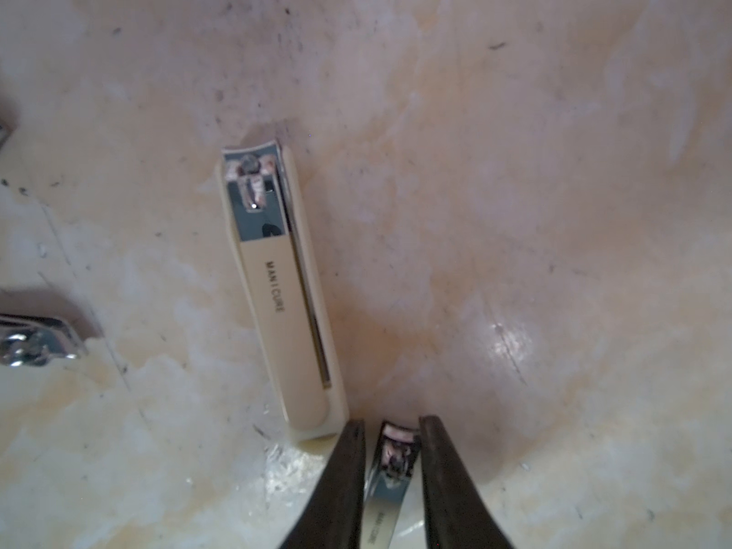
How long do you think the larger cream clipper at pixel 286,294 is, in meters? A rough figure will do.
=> 0.09m
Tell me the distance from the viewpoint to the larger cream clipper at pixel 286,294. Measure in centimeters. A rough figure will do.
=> 9cm
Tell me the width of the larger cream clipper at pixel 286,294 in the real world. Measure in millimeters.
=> 22mm
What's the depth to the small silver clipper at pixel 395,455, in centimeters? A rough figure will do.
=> 10cm
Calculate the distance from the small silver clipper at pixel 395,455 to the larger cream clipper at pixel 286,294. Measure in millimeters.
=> 60mm
